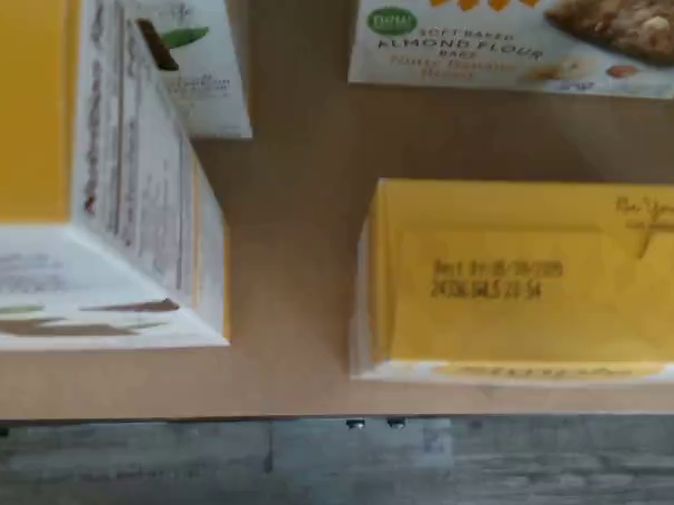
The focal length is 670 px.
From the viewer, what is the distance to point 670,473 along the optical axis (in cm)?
100.0

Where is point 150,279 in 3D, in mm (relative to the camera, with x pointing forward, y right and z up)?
(144, -40, -6)

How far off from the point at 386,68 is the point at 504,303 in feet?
0.565

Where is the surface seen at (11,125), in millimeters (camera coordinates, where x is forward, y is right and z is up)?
(102, -49, 19)

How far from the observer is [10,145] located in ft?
0.331

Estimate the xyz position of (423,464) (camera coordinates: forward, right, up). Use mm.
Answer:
(989, 129, -315)

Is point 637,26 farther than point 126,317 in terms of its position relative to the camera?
Yes

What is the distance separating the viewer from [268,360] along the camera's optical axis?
0.288 metres

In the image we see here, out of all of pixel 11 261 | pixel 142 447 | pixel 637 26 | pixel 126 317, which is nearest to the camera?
pixel 11 261

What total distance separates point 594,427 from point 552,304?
950 mm

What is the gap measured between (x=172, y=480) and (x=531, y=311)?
3.007 feet

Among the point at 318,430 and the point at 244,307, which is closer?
the point at 244,307

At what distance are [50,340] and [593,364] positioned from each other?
0.567 ft

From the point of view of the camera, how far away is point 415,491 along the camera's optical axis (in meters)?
0.979

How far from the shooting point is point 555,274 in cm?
16.2

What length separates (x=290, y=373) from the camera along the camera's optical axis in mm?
287

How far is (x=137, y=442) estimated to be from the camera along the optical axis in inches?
38.66

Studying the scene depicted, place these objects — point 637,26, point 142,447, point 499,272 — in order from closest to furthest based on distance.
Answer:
point 499,272 → point 637,26 → point 142,447

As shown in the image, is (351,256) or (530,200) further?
(351,256)

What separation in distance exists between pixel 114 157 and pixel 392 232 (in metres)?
0.068

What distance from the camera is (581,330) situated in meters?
0.160

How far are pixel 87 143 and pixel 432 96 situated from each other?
0.764 feet

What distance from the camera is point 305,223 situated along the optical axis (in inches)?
11.88
